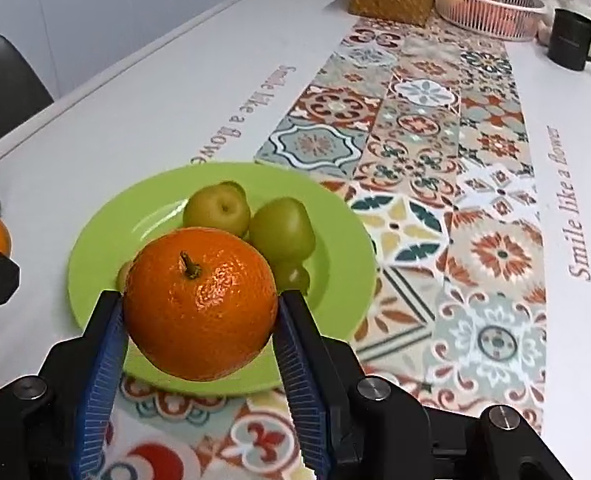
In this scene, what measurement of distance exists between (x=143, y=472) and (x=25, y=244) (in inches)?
8.88

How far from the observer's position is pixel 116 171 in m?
0.41

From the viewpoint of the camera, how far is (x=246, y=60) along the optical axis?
2.018ft

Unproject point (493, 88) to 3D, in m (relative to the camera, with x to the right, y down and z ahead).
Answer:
(0.299, -0.205, 0.598)

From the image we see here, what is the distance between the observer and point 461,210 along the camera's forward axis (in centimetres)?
39.9

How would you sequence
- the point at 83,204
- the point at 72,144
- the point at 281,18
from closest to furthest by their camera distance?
the point at 83,204 → the point at 72,144 → the point at 281,18

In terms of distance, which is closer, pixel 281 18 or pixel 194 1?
pixel 281 18

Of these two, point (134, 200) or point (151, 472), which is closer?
point (151, 472)

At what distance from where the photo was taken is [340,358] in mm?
93

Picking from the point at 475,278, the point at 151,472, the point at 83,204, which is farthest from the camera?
the point at 83,204

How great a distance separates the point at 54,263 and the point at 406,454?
33.1 cm

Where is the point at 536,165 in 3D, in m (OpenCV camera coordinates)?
(0.277, -0.073, 0.460)

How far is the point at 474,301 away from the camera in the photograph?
1.065ft

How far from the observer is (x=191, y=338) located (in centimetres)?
9.9

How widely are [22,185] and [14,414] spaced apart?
40.2cm

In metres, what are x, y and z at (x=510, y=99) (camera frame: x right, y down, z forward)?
(0.314, -0.183, 0.575)

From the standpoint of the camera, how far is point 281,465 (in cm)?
23.4

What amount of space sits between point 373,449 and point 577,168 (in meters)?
0.52

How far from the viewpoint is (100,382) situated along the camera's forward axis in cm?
8.3

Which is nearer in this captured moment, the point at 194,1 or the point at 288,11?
the point at 288,11

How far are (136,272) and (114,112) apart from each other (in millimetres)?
460

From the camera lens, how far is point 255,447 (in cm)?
24.1
